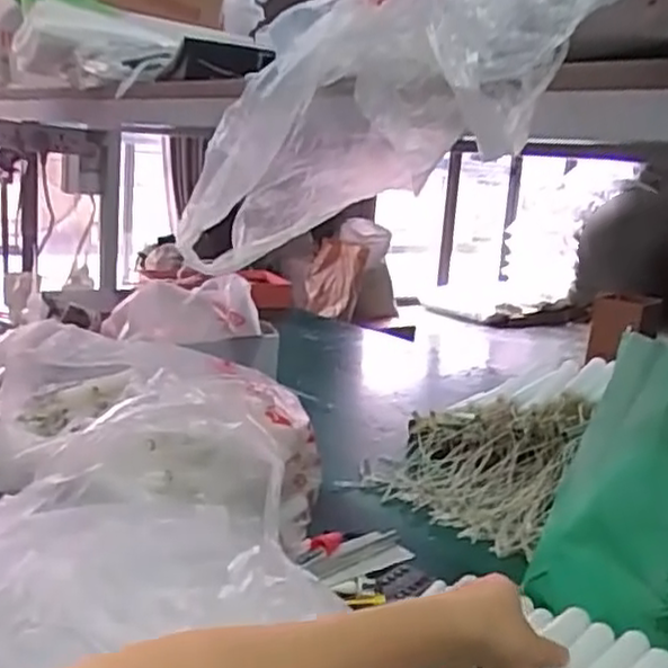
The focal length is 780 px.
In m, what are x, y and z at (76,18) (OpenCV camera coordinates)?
(-0.326, -0.399, 0.990)

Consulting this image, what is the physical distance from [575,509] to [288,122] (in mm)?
378

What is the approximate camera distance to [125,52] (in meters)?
1.027

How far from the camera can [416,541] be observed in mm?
786

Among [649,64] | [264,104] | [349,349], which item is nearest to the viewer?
[649,64]

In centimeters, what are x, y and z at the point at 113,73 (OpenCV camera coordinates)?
(-27.7, -32.6, 98.0)

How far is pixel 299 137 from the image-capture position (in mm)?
633

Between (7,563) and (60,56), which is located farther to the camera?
(60,56)

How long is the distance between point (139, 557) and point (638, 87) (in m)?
0.436

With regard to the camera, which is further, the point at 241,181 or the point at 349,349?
the point at 349,349

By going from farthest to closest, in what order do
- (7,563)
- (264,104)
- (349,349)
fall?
(349,349) → (264,104) → (7,563)

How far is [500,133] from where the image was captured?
44.7 centimetres

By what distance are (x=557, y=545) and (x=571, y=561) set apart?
0.016 metres

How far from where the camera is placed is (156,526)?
556 mm

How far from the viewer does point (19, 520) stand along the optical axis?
1.729 feet

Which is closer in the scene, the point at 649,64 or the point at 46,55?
the point at 649,64

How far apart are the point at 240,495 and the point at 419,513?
29.9cm

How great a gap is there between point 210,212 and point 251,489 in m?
0.215

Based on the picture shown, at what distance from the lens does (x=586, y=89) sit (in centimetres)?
43.9

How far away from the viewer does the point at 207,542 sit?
555mm

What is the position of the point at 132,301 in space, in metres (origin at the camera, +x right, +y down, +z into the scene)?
(-0.275, -0.045, 1.067)

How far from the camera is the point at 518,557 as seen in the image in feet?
2.482

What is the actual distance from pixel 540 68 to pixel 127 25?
0.880m
